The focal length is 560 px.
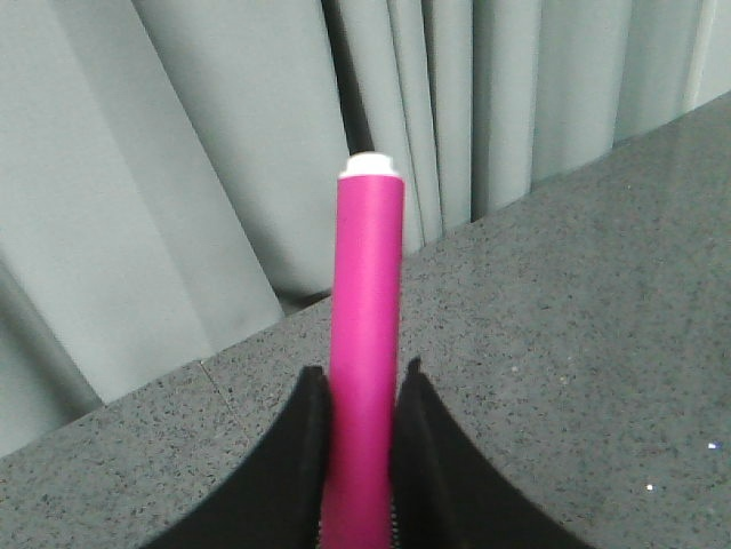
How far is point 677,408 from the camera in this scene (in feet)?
0.968

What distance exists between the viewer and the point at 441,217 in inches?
18.60

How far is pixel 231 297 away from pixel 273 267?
56mm

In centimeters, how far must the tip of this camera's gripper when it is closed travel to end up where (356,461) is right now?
2.1

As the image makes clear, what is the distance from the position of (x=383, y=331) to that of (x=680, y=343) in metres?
0.295

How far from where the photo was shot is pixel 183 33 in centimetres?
31.2

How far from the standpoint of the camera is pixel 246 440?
12.22 inches

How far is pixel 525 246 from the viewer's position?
42.8 cm

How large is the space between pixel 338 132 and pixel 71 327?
0.203m

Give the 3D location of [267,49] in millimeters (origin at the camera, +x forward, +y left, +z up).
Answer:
(335, 58, 120)

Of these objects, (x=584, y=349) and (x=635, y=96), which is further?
(x=635, y=96)

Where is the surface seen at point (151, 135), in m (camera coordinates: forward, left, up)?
(0.283, 0.107, 0.058)

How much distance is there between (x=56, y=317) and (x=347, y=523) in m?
0.273

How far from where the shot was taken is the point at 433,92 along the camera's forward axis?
0.430 meters

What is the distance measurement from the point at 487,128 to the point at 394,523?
16.59 inches

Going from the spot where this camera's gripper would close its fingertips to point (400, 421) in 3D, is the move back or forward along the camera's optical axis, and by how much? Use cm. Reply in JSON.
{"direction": "back", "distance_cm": 2.0}

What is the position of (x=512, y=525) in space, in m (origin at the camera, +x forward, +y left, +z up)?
(0.065, -0.017, -0.031)

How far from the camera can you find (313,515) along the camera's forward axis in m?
0.068

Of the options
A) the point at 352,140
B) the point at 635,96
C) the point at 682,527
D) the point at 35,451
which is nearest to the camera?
the point at 682,527

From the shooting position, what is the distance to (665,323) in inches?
13.60

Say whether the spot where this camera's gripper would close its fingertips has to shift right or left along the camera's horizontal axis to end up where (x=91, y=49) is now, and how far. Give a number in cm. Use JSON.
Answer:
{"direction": "left", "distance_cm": 11.9}

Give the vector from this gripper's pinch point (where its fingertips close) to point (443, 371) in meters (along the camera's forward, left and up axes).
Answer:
(0.219, -0.047, -0.038)

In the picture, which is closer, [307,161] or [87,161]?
[87,161]

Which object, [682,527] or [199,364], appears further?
[199,364]

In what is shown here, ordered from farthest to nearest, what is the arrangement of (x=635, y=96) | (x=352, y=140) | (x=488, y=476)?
(x=635, y=96) → (x=352, y=140) → (x=488, y=476)

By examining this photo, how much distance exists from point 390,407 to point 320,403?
13 mm

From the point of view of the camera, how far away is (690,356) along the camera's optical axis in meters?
0.323
